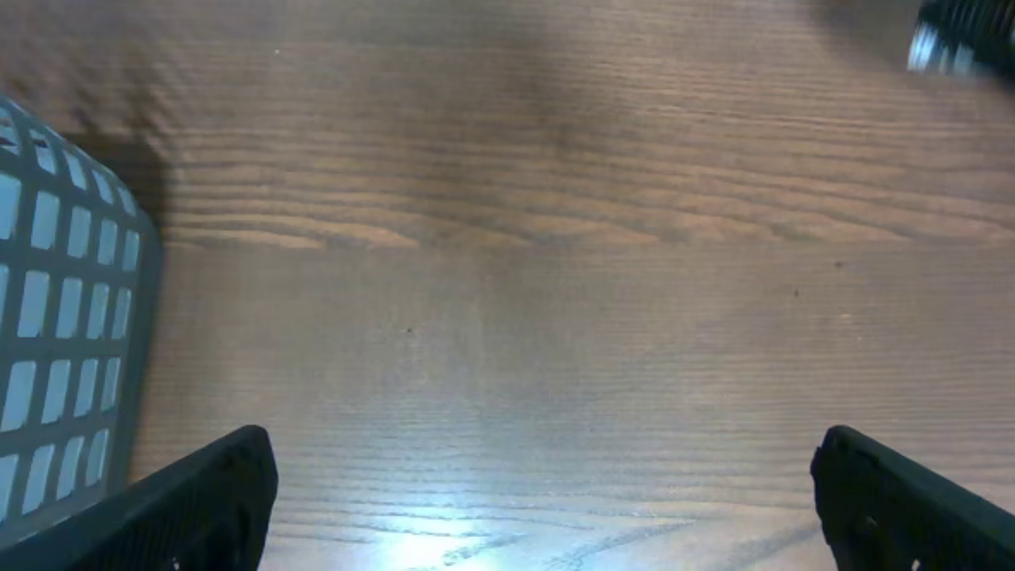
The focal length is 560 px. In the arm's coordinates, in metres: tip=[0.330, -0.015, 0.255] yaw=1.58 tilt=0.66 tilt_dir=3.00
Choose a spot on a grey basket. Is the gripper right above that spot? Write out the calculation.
Grey basket: at (71, 234)
Spot straight below the gripper: (491, 396)
Error right in the picture ≈ -0.193 m
Error up in the picture ≈ 0.074 m
Picture right, in the arm's axes = (cos(yaw), sin(yaw)) = (cos(1.58), sin(1.58)) = (-0.009, 1.000)
Picture up, in the arm's axes = (-sin(yaw), cos(yaw)) = (-1.000, -0.009)
Move = error right × picture right + error up × picture up = -0.193 × (-0.009, 1.000) + 0.074 × (-1.000, -0.009) = (-0.072, -0.194) m
New position = tip + move = (0.330, -0.015) + (-0.072, -0.194) = (0.258, -0.209) m
Length of the move = √((-0.072)² + (-0.194)²) = 0.207 m
Lined up (within 0.02 m)? 0.207 ≥ 0.02, so no
